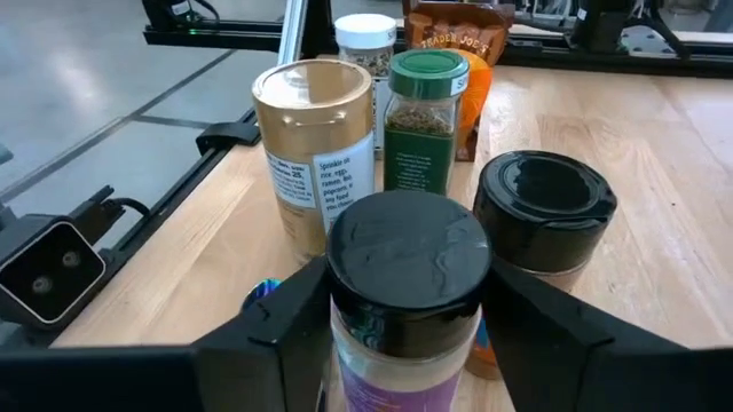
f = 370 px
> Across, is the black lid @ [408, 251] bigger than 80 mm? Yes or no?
No.
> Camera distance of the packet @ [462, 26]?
25.5 cm or so.
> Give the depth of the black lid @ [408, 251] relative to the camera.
It's 9.6 cm away.
